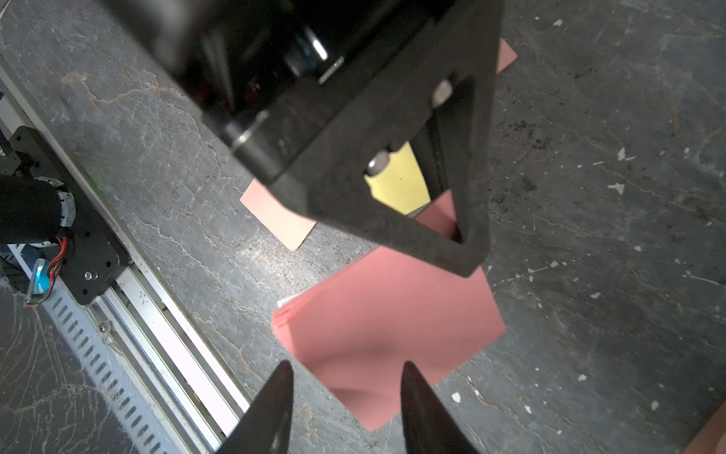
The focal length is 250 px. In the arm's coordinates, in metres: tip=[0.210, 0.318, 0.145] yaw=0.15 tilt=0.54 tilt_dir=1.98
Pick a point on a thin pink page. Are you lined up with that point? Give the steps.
Thin pink page: pixel (391, 311)
Going straight down, the gripper lands at: (351, 372)
Gap right in the picture ≈ 0.014 m
Gap up in the picture ≈ 0.022 m
Picture right, in the arm's axes = (cos(yaw), sin(yaw)) = (cos(0.15), sin(0.15)) = (0.989, 0.149)
Picture up, in the arm's axes = (-sin(yaw), cos(yaw)) = (-0.149, 0.989)
Move = gap right × picture right + gap up × picture up = 0.014 × (0.989, 0.149) + 0.022 × (-0.149, 0.989) = (0.011, 0.024) m
New position = tip + move = (0.210, 0.318) + (0.011, 0.024) = (0.221, 0.342) m
Distance to move = √(0.011² + 0.024²) = 0.026 m
Lined up (within 0.02 m)? 0.026 ≥ 0.02, so no
